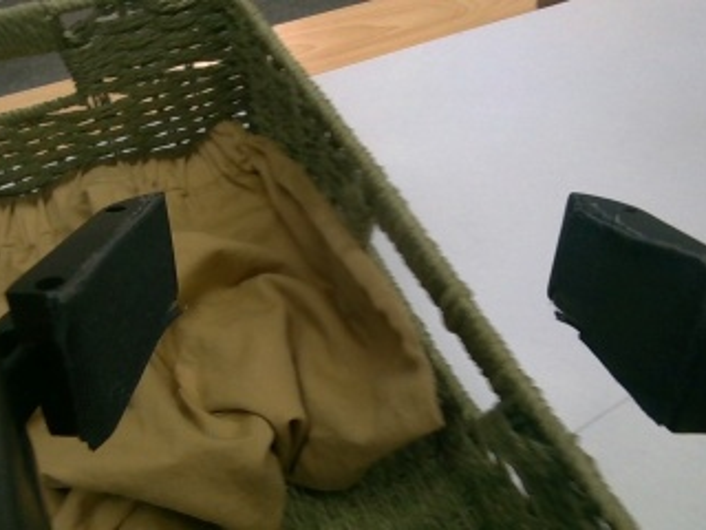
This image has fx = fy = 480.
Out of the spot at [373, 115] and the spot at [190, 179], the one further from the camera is the spot at [373, 115].
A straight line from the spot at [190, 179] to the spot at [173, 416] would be 154 mm long.
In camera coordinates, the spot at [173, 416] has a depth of 181 mm.
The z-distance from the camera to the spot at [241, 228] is 267 mm.
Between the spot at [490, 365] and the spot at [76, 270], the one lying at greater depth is the spot at [490, 365].
